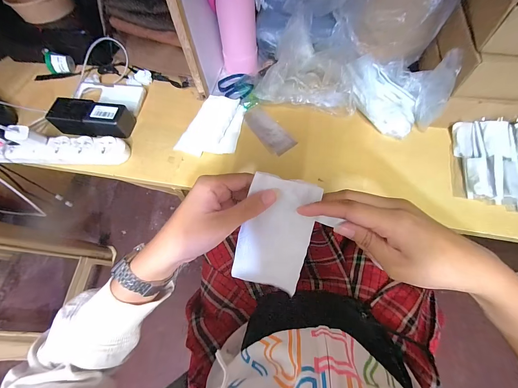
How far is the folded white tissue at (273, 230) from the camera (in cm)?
24.9
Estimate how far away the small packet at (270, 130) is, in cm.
52.0
